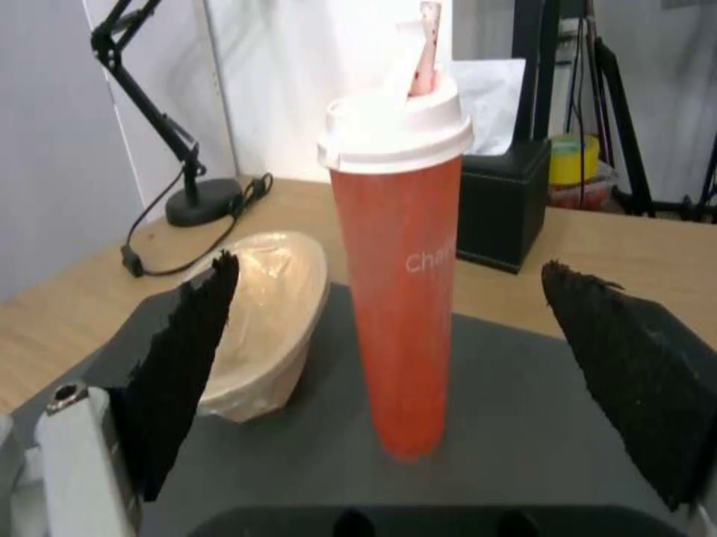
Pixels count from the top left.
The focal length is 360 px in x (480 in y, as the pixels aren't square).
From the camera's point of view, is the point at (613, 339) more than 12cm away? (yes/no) No.
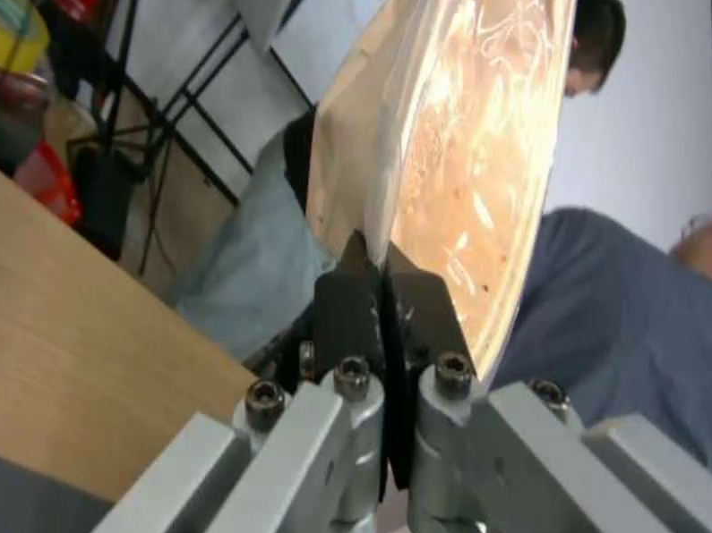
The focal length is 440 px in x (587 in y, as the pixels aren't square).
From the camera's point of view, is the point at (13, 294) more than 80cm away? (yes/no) No.
